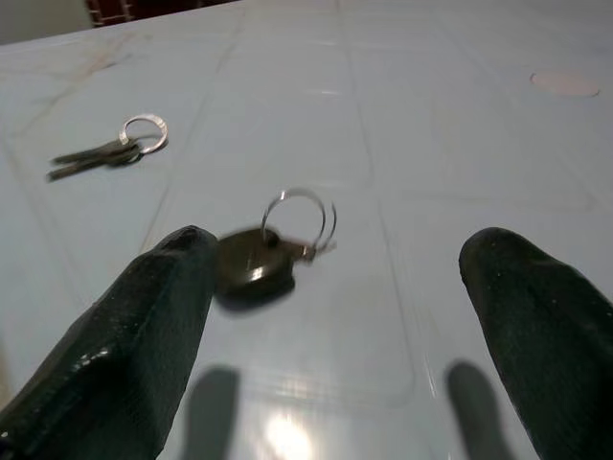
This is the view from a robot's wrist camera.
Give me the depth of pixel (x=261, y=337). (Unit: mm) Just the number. 136
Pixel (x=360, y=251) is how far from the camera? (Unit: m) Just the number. 0.167
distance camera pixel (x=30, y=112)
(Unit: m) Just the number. 0.267
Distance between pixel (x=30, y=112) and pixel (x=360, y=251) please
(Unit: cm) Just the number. 25.3
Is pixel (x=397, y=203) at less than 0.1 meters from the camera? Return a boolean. false
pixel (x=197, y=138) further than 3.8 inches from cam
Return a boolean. true
